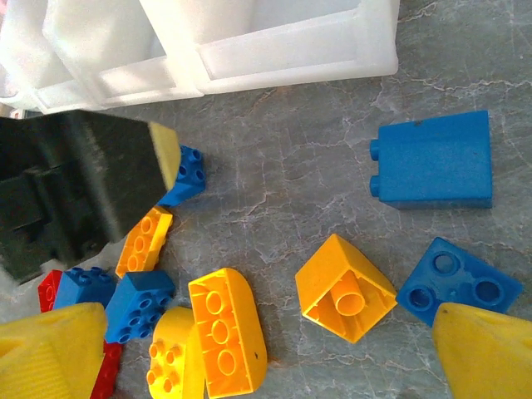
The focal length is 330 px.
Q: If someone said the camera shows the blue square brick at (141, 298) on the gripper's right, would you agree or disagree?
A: disagree
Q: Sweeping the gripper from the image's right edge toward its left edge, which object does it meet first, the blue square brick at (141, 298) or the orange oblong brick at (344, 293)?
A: the orange oblong brick
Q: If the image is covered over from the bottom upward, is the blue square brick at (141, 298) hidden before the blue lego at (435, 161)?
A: yes
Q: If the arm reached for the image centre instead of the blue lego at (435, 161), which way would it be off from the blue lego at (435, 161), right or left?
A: left
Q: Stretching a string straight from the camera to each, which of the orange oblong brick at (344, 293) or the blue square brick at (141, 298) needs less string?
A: the orange oblong brick
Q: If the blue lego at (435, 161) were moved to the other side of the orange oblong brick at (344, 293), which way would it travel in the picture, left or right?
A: left
